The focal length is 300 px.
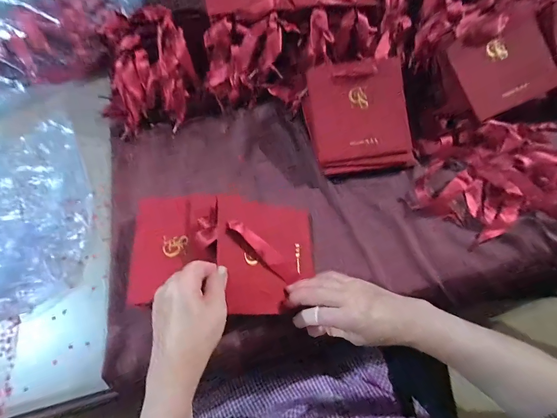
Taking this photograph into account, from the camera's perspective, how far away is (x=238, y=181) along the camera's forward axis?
473 millimetres

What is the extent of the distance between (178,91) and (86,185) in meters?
0.212

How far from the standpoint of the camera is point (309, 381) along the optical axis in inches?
20.12

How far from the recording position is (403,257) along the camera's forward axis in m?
0.420

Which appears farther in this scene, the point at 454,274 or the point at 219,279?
the point at 454,274

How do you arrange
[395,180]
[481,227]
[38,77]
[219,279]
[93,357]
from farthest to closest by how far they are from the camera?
1. [38,77]
2. [395,180]
3. [481,227]
4. [93,357]
5. [219,279]

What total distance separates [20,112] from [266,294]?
0.552m

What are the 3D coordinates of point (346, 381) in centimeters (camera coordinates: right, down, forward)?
(11.3, 28.7, 50.3)

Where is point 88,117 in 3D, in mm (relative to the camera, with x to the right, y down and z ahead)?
(-329, -160, 526)

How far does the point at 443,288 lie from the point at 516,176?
20.0 centimetres

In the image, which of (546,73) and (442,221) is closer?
(442,221)

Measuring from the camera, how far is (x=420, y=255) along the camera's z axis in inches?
16.63

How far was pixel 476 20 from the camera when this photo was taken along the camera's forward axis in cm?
47.9

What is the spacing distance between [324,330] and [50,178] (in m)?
0.482

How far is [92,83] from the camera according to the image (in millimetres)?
563

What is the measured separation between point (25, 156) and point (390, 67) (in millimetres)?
601

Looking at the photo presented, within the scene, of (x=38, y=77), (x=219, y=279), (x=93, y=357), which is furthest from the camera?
(x=38, y=77)

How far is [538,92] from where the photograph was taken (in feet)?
1.749

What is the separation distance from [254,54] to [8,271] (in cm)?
46.9

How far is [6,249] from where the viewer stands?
0.408 meters

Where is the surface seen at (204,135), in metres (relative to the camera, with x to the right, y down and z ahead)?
(-0.126, -0.125, 0.519)

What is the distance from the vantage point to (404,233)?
430mm

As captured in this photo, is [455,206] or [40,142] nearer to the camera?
[455,206]
